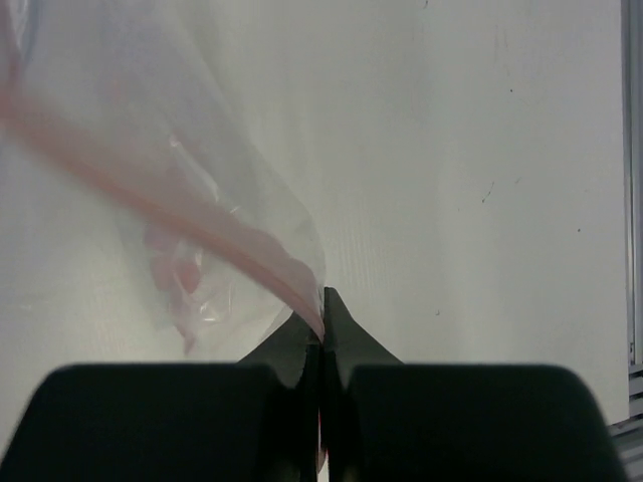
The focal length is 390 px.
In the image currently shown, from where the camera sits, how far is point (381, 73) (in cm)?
35.2

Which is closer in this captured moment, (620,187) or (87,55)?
(87,55)

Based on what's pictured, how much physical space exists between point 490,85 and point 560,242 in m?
0.18

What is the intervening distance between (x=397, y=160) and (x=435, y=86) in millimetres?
78

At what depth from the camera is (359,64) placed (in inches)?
13.64

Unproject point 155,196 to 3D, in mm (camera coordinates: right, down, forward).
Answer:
(-139, -40, 319)

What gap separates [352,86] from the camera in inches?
13.68

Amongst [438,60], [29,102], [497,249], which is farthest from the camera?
[497,249]

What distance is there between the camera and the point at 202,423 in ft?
0.10

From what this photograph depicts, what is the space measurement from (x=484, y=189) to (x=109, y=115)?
343 mm

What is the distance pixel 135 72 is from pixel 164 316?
19.9cm

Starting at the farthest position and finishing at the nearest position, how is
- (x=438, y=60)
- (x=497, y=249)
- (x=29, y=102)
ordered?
(x=497, y=249) → (x=438, y=60) → (x=29, y=102)

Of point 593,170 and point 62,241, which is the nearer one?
point 62,241

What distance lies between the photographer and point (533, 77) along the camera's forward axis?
389 millimetres

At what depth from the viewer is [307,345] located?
9.1 centimetres

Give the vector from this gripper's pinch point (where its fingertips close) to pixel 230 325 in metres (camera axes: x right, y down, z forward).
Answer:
(-0.082, 0.052, 0.199)

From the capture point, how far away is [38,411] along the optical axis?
0.105 ft

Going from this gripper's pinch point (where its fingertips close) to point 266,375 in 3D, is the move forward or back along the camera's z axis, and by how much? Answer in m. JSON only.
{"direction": "back", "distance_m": 0.108}

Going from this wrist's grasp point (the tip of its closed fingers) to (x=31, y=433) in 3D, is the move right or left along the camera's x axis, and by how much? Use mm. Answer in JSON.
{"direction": "left", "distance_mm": 21}

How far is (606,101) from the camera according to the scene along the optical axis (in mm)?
413

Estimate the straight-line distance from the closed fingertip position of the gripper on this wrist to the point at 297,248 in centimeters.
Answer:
20.5

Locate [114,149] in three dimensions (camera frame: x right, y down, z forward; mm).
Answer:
(-168, -76, 309)

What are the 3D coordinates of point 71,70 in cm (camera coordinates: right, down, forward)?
(-19.3, -13.3, 29.6)

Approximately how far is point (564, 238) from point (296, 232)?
292 millimetres

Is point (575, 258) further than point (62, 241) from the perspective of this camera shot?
Yes

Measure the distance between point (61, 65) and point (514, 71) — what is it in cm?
39.7

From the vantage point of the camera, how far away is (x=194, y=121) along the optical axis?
0.32 meters
